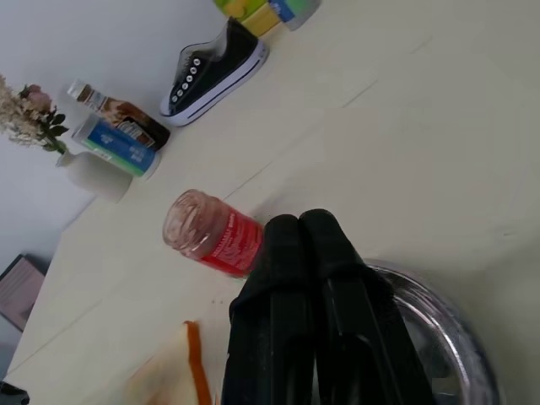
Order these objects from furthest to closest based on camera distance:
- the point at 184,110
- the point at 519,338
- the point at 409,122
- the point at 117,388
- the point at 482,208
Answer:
the point at 184,110 → the point at 117,388 → the point at 409,122 → the point at 482,208 → the point at 519,338

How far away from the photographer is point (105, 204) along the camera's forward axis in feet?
2.518

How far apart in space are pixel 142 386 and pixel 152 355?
0.036 metres

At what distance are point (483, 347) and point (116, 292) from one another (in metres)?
0.479

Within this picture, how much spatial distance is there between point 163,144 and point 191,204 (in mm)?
442

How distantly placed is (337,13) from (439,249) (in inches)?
14.30

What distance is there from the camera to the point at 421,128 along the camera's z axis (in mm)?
253

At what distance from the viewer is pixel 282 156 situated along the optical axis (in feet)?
1.186

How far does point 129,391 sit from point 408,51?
429 millimetres

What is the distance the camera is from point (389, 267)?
7.25 inches

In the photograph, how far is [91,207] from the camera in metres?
0.839

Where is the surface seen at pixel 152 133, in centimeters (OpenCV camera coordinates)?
(-22.6, -13.9, 66.0)

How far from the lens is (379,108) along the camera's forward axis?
294mm

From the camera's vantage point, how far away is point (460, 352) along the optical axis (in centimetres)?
14.6

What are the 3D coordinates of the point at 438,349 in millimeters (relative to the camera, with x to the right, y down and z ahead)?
(82, 70, 159)

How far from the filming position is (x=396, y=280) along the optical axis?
17.8cm

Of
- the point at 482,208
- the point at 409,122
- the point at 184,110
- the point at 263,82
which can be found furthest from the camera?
the point at 184,110

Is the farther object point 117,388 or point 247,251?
point 117,388

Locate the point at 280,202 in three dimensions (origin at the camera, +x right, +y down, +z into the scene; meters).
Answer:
(0.014, -0.001, 0.326)

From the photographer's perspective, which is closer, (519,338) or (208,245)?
(519,338)

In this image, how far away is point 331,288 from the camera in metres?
0.063

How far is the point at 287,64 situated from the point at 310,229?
1.412 ft
